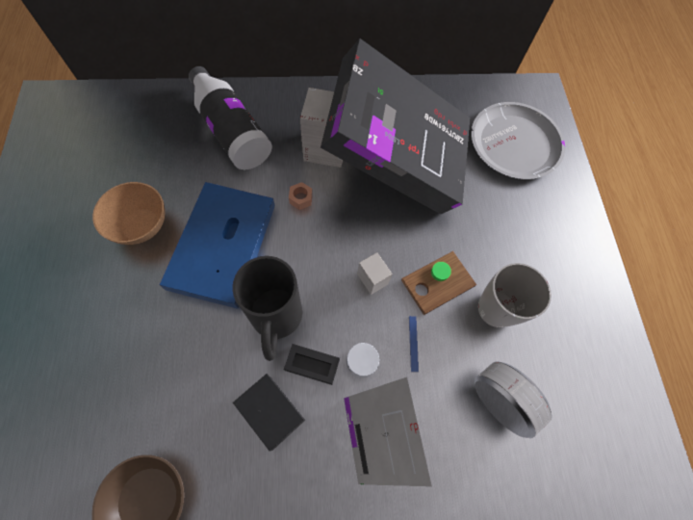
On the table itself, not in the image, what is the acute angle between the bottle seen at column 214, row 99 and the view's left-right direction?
56°
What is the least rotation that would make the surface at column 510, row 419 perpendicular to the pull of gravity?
90°
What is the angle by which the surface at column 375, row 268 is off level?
0°
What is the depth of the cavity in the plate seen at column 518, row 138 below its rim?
1.1 cm
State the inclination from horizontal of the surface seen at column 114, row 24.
90°
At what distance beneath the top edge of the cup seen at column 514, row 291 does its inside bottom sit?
7.8 cm
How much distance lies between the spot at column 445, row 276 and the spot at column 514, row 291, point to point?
9.3 cm
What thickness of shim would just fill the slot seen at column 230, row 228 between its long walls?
1.7 cm
